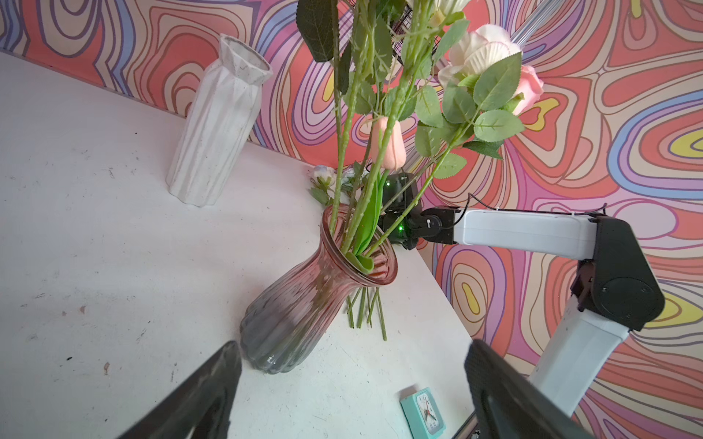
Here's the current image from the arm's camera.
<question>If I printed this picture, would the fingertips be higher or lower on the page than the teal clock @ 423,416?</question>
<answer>higher</answer>
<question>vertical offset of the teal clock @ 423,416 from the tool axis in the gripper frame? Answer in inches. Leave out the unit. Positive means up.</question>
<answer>-14.5</answer>
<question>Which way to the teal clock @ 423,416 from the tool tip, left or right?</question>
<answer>right</answer>
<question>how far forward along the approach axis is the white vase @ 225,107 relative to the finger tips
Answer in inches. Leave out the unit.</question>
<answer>11.6</answer>
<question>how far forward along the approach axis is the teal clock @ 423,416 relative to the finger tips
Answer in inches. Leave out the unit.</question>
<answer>6.3</answer>
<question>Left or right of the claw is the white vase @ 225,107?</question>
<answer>left</answer>
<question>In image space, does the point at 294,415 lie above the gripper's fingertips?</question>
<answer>no</answer>
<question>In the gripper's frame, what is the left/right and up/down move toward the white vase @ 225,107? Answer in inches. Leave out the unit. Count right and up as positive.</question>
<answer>[-6.6, 2.4]</answer>
